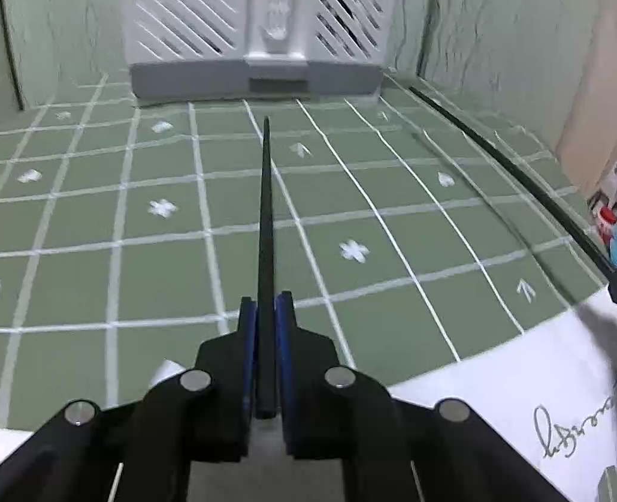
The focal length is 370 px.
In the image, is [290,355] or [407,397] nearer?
[290,355]

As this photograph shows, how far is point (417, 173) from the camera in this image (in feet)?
0.836

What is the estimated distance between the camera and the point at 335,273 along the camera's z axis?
0.593ft

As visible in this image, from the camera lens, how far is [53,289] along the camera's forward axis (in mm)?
145

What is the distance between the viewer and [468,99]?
0.407m

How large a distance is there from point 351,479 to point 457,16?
2.410 feet

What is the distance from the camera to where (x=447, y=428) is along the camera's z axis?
0.224 feet

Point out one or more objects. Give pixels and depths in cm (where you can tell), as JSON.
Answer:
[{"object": "black chopstick", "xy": [266, 242]}, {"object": "worktop", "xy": [53, 242], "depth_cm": 16.5}, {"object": "white slotted utensil holder", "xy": [256, 20], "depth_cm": 26.2}]

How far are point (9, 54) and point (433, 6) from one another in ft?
2.983

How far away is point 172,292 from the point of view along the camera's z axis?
159 millimetres

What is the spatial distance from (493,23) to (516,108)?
0.204 meters

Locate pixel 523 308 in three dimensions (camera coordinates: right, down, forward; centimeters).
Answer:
(12.2, 3.4, 18.1)

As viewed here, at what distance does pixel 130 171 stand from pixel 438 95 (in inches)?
14.05

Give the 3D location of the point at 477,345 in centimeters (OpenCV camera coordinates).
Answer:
(8.2, 4.6, 16.1)

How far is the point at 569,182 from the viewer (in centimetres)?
29.2

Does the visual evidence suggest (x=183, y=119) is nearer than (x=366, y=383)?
No

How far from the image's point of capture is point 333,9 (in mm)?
268

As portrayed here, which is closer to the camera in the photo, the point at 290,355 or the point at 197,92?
the point at 290,355
